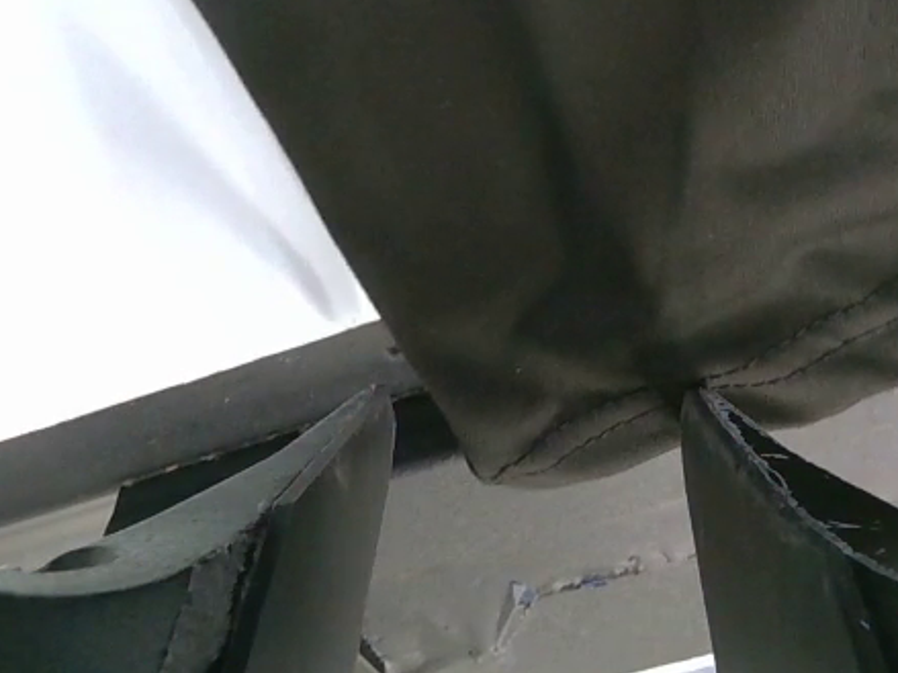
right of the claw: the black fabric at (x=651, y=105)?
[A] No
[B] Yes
B
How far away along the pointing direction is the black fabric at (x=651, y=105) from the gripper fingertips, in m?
0.026m
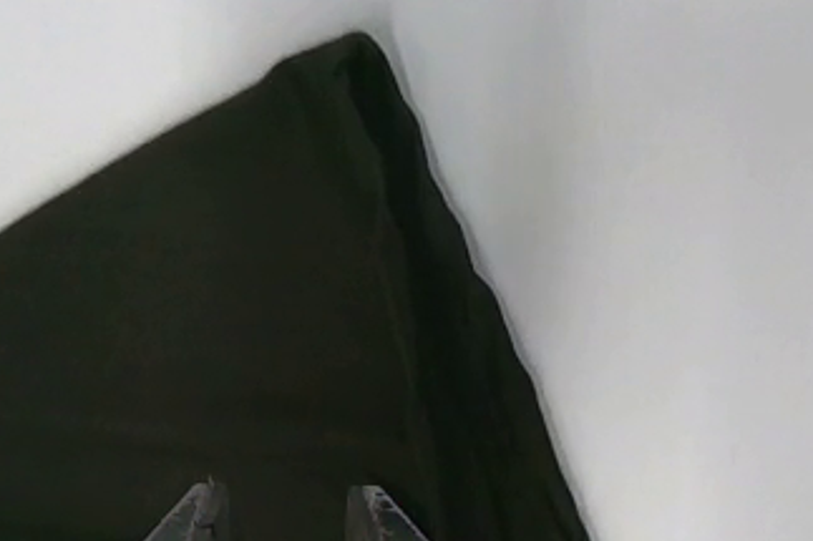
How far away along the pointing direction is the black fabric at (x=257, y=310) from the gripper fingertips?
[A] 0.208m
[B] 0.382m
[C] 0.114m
C
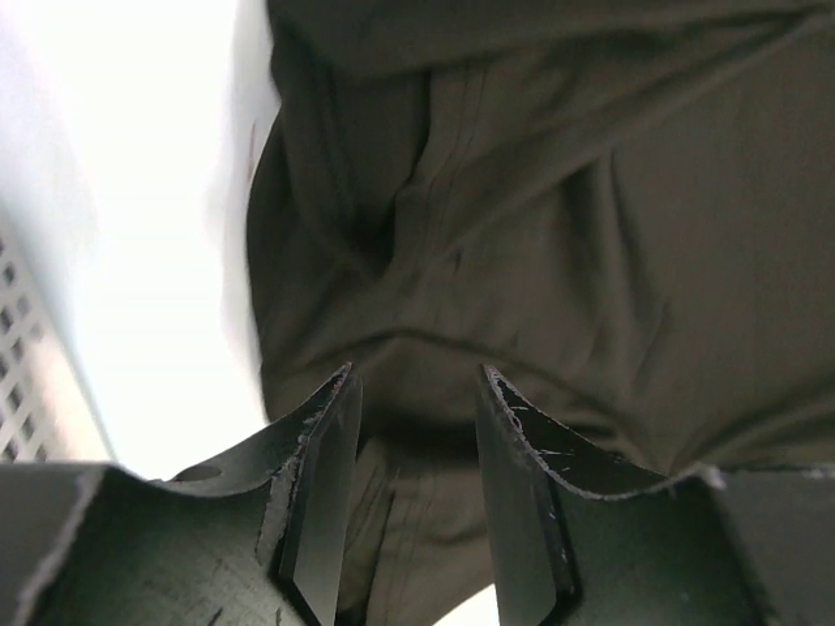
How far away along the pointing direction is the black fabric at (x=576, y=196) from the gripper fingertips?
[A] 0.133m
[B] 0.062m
B
